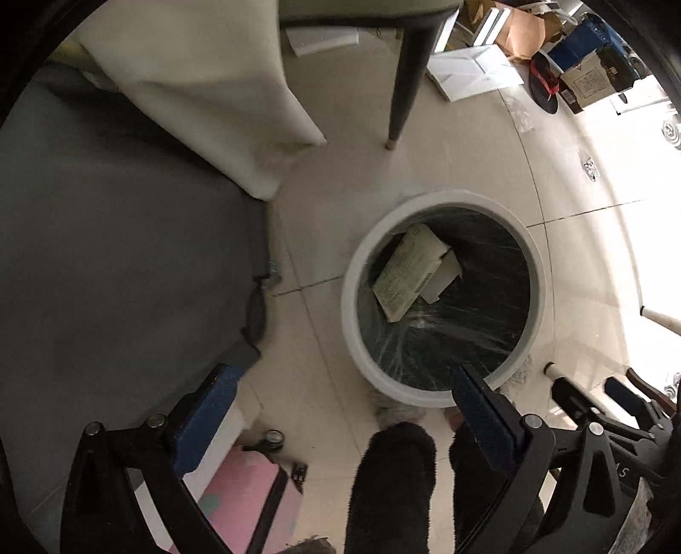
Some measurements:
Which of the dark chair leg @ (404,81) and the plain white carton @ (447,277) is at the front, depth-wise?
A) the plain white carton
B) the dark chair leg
B
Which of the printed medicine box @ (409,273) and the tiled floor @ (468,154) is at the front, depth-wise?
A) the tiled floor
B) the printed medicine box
B
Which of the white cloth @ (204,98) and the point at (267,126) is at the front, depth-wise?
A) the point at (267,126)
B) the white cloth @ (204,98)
B
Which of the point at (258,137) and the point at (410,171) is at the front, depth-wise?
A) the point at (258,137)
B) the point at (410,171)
A
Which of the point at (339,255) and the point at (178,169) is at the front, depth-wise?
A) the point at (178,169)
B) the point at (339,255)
A
